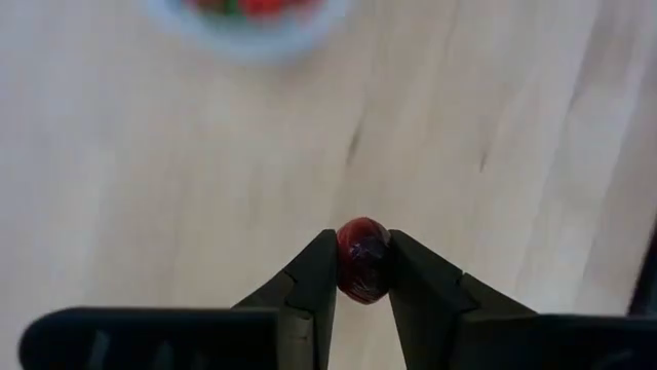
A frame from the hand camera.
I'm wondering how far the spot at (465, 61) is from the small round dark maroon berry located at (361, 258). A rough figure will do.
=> My estimate is 17 cm.
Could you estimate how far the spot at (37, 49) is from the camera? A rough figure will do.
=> Depth: 20 cm.
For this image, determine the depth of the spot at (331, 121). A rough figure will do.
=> Looks like 21 cm.
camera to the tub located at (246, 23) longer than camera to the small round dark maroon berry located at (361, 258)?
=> Yes
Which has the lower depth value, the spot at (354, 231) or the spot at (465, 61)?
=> The spot at (354, 231).
